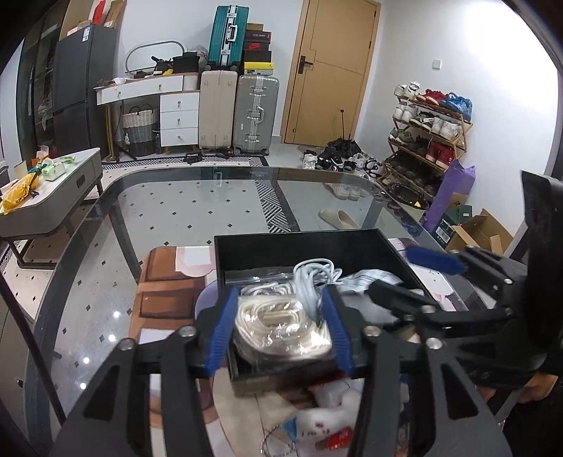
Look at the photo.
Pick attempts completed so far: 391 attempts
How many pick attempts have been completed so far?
So far, 391 attempts have been completed.

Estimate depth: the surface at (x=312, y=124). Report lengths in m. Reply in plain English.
Looking through the camera, the surface at (x=312, y=124) is about 2.3m away.

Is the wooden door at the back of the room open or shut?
It is shut.

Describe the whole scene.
A black robotic gripper with blue fingertips reaches over a glass table, where a black bin holds a bundled white cable and clear plastic packaging. Behind it is a room with suitcases, a white desk with drawers, a wooden door and a rack of shoes. More items lie on the table in front of the bin, and an open cardboard box sits on the right.

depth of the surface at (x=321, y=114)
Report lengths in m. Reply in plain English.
From where the picture was taken, the surface at (x=321, y=114) is about 2.2m away.

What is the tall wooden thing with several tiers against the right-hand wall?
It is a rack holding pairs of shoes.

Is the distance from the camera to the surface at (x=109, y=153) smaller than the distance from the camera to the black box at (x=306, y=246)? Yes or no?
no

